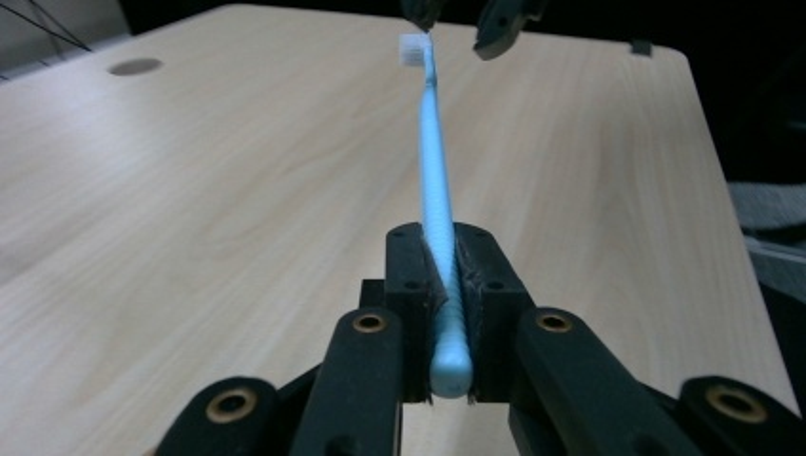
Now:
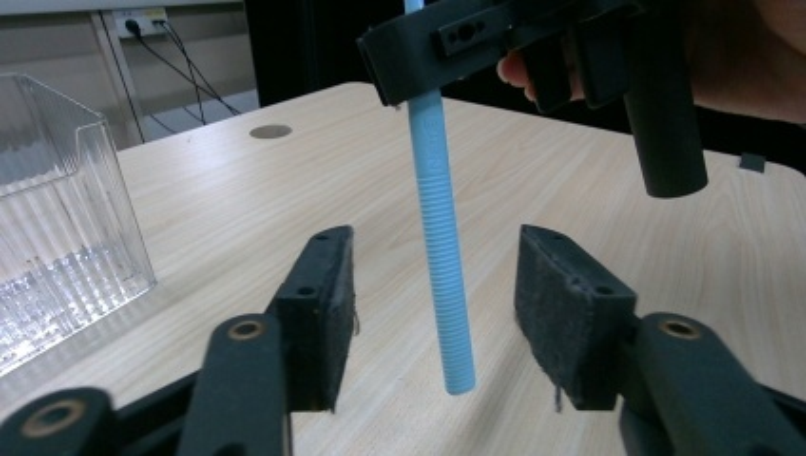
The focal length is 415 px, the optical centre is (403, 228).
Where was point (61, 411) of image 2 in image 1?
on the gripper
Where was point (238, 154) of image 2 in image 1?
[95, 95]
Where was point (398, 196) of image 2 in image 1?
[290, 119]
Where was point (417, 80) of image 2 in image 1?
moved
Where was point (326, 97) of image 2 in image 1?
[201, 24]
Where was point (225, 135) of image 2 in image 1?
[78, 76]
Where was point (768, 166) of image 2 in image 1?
[655, 50]
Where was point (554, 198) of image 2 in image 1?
[456, 102]
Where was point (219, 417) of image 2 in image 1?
on the gripper
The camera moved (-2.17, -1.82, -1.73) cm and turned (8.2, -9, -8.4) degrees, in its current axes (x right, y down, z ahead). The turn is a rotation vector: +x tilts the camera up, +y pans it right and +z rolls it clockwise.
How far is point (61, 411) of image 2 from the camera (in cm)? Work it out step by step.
Match in image 1: it moves with the camera, so can't triangulate
Estimated depth ~ 5.4 cm
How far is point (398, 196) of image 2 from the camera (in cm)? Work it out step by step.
Match in image 1: (290, 119)
Lens distortion: small
Corrected for the turn = (290, 119) rotated by (-8.2, 9, 8.4) degrees = (372, 173)
Parallax in x = 372 - 398 = -26 px
Pixels from centre = 372 - 403 = -31 px
Depth = (focal length * move right - pixels from centre * move ahead) / parallax = (415 * (-2.17) - (-31) * (-1.73)) / (-26) = (-900.55 - 53.63) / (-26) = -954.18 / (-26) = 36.7 cm
